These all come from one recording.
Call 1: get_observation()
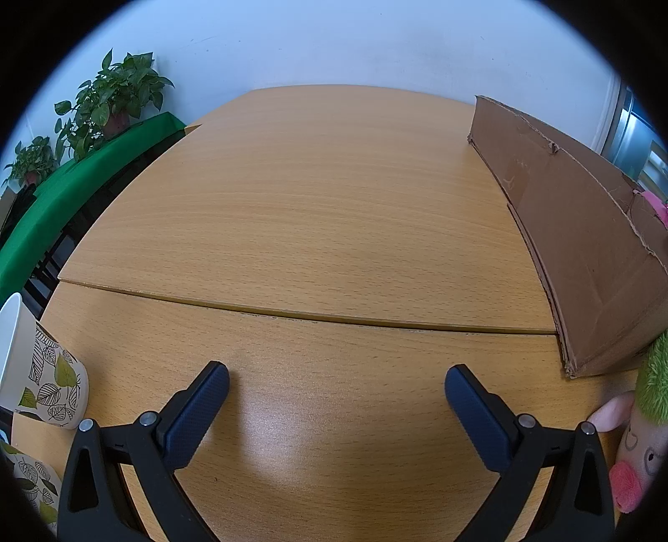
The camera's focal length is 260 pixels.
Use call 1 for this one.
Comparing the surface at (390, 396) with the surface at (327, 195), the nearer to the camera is the surface at (390, 396).
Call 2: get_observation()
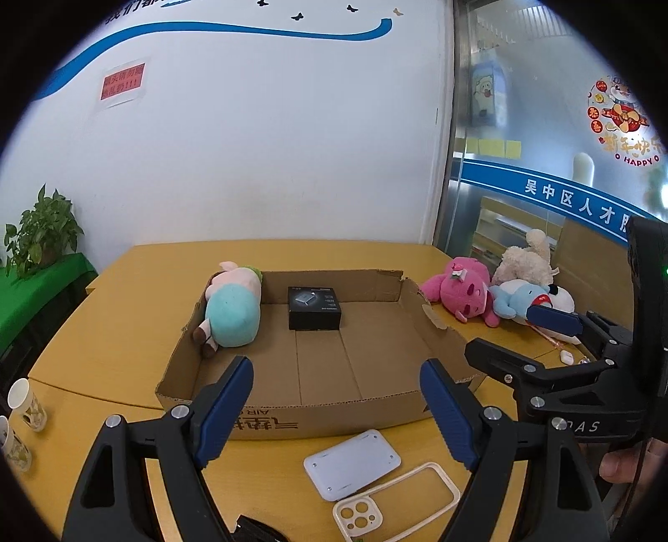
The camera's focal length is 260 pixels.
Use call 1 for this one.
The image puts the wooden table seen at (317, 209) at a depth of 18.5 cm.
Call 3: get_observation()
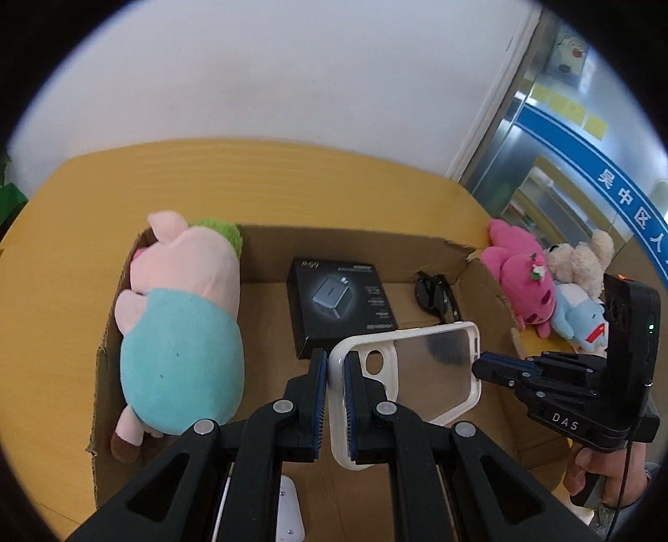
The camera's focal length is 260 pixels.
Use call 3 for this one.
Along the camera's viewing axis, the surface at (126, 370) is 11.2 cm out.
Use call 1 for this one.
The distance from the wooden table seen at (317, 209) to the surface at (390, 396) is 13.8 cm.
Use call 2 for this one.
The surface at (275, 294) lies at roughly 55.1 cm from the camera.
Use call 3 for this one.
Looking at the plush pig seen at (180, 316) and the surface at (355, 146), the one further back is the surface at (355, 146).
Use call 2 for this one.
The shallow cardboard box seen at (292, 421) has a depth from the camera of 25.7 cm.
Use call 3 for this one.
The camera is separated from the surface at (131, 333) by 11.9 cm.
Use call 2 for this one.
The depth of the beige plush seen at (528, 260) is 54.4 cm.
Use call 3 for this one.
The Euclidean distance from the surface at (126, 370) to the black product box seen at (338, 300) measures 19.3 cm.
